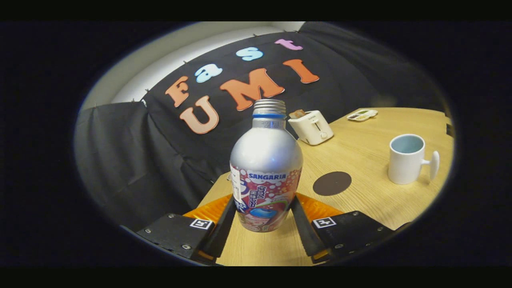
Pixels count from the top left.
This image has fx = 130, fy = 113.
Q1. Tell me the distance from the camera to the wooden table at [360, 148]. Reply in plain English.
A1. The depth is 11.8 inches.

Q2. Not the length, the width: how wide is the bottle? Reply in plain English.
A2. 2.3 inches or so.

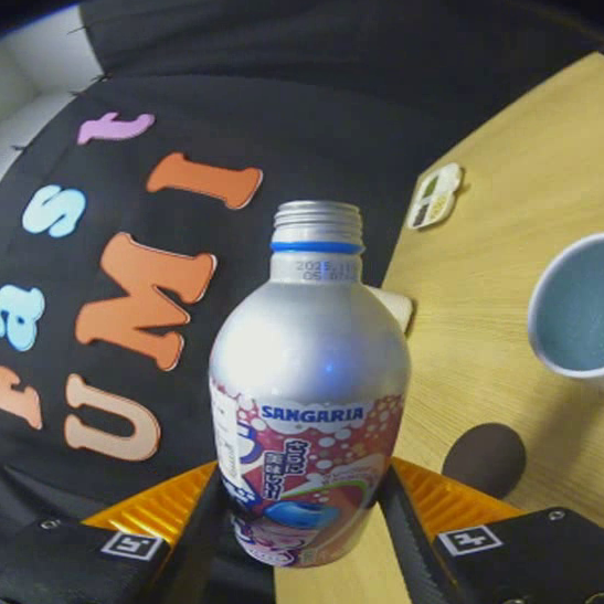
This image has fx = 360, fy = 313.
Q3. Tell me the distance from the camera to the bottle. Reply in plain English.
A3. The depth is 3.5 inches.

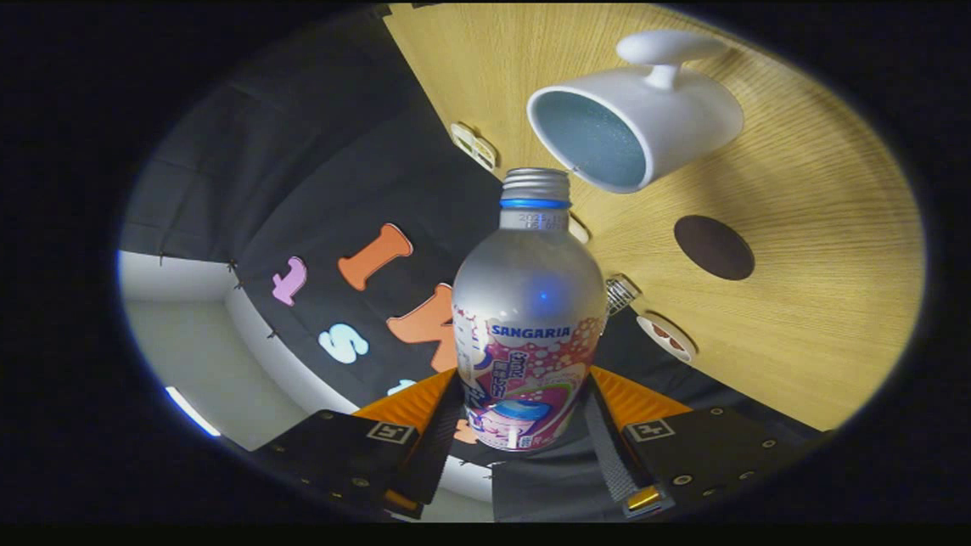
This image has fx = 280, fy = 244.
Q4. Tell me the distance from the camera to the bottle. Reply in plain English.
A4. The depth is 3.6 inches.

